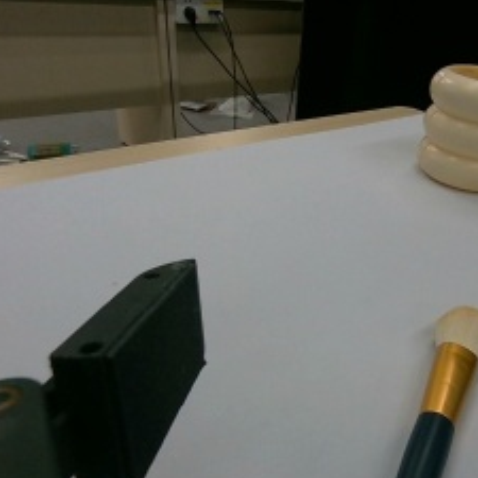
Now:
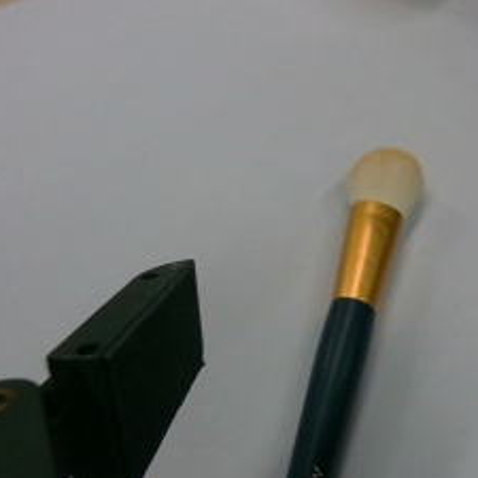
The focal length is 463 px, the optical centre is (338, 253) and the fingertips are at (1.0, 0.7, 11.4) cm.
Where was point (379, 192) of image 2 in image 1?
[462, 338]
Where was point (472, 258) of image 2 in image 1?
out of view
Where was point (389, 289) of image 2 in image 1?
[466, 414]
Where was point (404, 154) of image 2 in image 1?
out of view
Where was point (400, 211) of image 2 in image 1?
[477, 356]
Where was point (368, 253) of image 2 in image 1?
[452, 382]
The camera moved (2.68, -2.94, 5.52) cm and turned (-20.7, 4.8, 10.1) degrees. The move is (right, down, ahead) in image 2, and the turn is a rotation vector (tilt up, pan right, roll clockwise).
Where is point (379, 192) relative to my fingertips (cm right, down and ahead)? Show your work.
Match in image 1: (462, 338)
Lens distortion: small
With the camera's turn undone = (462, 338) rotated by (20.7, -4.8, -10.1) degrees = (420, 150)
Shift in y = 150 − 192 = -42 px
Pixels from centre = 150 − 253 = -103 px
Depth = (focal length × move down − pixels from centre × move ahead) / shift = (463 × (-2.94) − (-103) × 5.52) / (-42) = (-1361.22 − (-568.56)) / (-42) = -792.66 / (-42) = 18.9 cm
Right of the camera = (x − centre x) × depth / focal length = (379 − 338) × 18.9 / 463 = 1.7 cm
Down from the camera = (y − centre y) × depth / focal length = (192 − 253) × 18.9 / 463 = -2.5 cm
Offset = (right, down, depth) − fingertips = (1.7, -2.5, 18.9) − (1.0, 0.7, 11.4) = (0.7, -3.2, 7.5) cm
Between the fingers? no
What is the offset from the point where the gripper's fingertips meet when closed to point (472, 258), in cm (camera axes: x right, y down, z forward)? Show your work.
Match in image 1: out of view, so can't triangulate
Depth by eye ≈ 19.4 cm
Right of the camera = (x − centre x) × depth / focal length = (472 − 338) × 19.4 / 463 = 5.6 cm
Down from the camera = (y − centre y) × depth / focal length = (258 − 253) × 19.4 / 463 = 0.2 cm
Offset = (right, down, depth) − fingertips = (5.6, 0.2, 19.4) − (1.0, 0.7, 11.4) = (4.6, -0.5, 8.0) cm
Between the fingers? no
